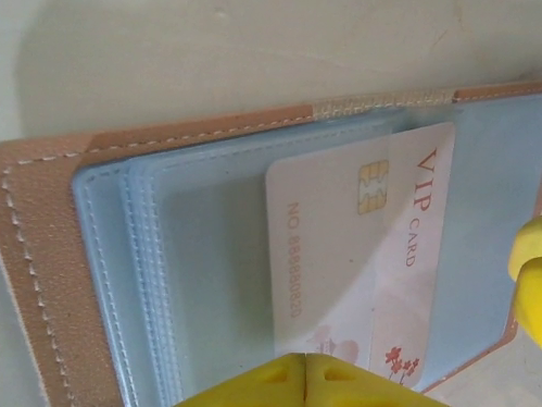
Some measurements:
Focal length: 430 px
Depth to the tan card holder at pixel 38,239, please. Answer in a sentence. The tan card holder at pixel 38,239 lies at roughly 68 millimeters from the camera.
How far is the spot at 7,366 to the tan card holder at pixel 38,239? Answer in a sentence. The straight-line distance between the spot at 7,366 and the tan card holder at pixel 38,239 is 26 millimeters.
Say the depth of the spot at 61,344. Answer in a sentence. Seen from the camera, the spot at 61,344 lies at a depth of 75 millimeters.
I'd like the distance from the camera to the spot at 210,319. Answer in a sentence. The spot at 210,319 appears at a camera distance of 84 millimeters.
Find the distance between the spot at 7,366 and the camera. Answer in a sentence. The photo places the spot at 7,366 at a depth of 76 millimeters.
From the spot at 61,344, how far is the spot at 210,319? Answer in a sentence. The segment joining the spot at 61,344 and the spot at 210,319 has a length of 26 millimeters.
